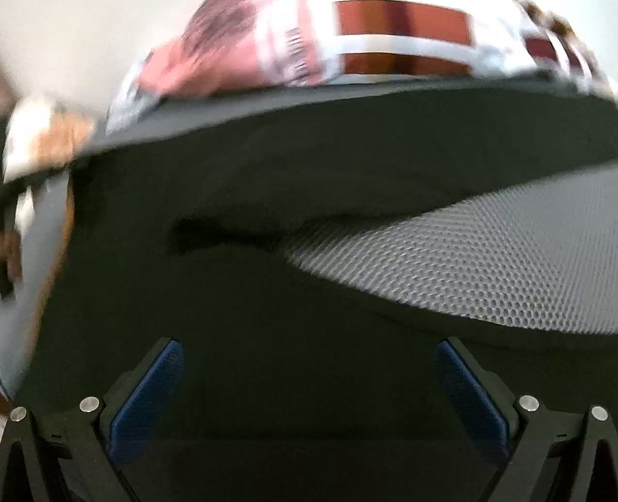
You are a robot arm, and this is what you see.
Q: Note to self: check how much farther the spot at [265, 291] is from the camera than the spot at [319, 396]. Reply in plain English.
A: The difference in camera distance, the spot at [265, 291] minus the spot at [319, 396], is 4.3 centimetres.
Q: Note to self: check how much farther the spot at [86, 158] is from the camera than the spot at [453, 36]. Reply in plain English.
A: The difference in camera distance, the spot at [86, 158] minus the spot at [453, 36], is 4.5 centimetres.
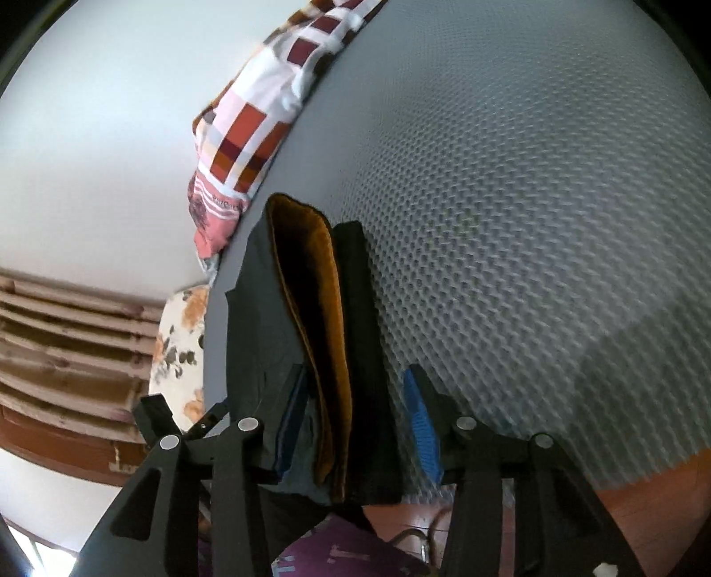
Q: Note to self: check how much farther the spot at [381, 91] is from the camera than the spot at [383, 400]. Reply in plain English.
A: The difference in camera distance, the spot at [381, 91] minus the spot at [383, 400], is 5.7 centimetres.
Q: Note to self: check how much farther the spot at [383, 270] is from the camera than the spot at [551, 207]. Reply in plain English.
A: The difference in camera distance, the spot at [383, 270] minus the spot at [551, 207], is 7.5 centimetres.
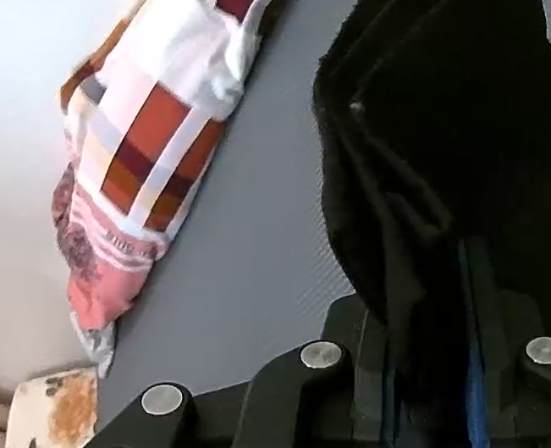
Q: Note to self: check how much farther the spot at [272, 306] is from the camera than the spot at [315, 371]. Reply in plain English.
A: The difference in camera distance, the spot at [272, 306] minus the spot at [315, 371], is 31.8 centimetres.
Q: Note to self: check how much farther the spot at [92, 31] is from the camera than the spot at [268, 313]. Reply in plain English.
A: The difference in camera distance, the spot at [92, 31] minus the spot at [268, 313], is 25.8 centimetres.
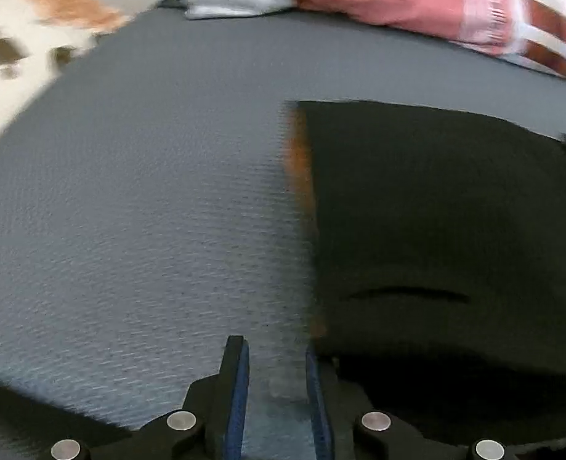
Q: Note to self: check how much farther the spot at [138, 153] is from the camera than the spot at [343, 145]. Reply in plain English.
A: The difference in camera distance, the spot at [138, 153] minus the spot at [343, 145], is 6.3 centimetres.
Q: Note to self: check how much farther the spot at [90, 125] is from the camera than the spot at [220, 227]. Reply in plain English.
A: The difference in camera distance, the spot at [90, 125] minus the spot at [220, 227], is 6.8 centimetres.
